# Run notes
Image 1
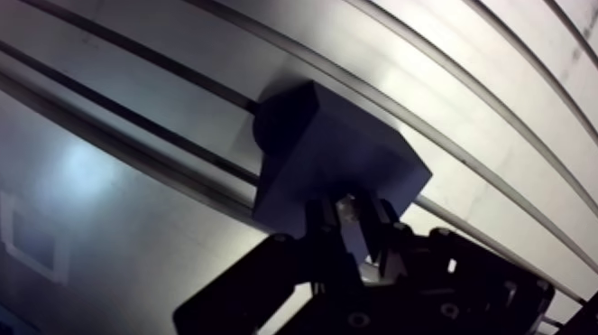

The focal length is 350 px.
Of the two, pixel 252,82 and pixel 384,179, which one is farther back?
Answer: pixel 252,82
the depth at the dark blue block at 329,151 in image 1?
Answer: 17 centimeters
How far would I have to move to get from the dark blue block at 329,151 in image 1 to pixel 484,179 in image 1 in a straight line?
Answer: 17 centimeters
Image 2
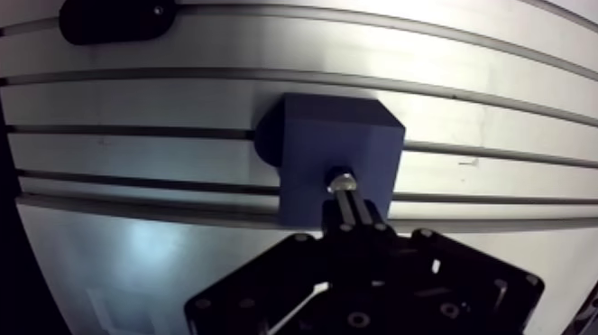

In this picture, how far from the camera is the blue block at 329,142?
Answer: 20 centimeters
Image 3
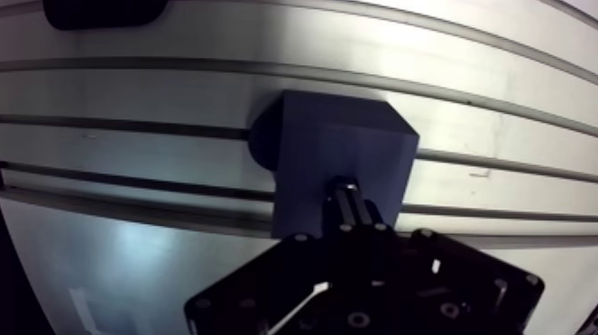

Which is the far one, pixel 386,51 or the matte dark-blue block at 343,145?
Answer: pixel 386,51
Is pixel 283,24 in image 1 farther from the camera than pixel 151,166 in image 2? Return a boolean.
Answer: false
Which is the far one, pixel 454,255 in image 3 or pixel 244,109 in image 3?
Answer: pixel 244,109 in image 3
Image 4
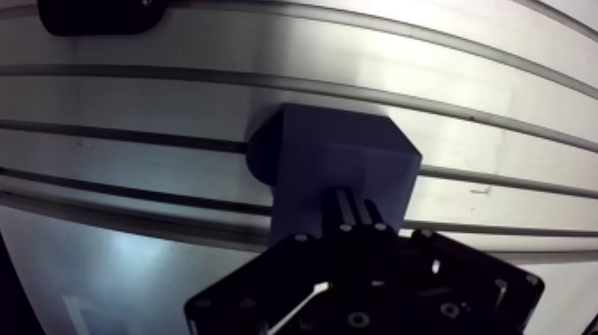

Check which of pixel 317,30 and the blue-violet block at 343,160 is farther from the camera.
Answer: pixel 317,30
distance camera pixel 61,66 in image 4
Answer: 21 centimeters
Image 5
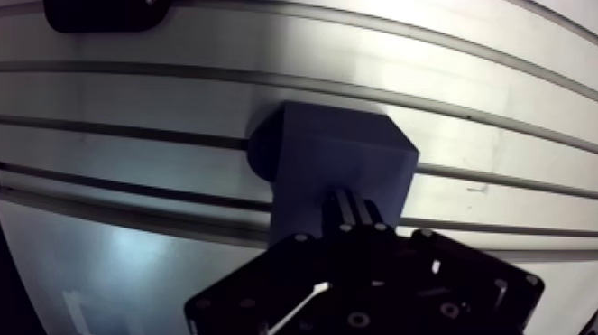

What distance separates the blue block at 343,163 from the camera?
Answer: 18 centimeters
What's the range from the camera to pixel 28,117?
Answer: 24 centimeters
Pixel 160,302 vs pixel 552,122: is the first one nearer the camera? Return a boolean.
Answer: false
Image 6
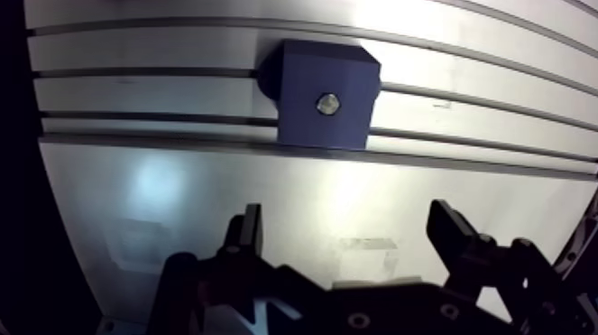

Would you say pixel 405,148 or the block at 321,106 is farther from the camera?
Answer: pixel 405,148
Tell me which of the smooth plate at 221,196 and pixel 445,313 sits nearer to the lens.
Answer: pixel 445,313
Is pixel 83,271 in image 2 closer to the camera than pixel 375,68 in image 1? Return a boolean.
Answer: false
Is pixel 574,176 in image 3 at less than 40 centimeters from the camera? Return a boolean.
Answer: true
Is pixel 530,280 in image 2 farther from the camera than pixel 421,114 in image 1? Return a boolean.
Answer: false
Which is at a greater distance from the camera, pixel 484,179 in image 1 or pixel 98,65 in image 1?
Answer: pixel 484,179 in image 1
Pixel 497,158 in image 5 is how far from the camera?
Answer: 26 centimeters
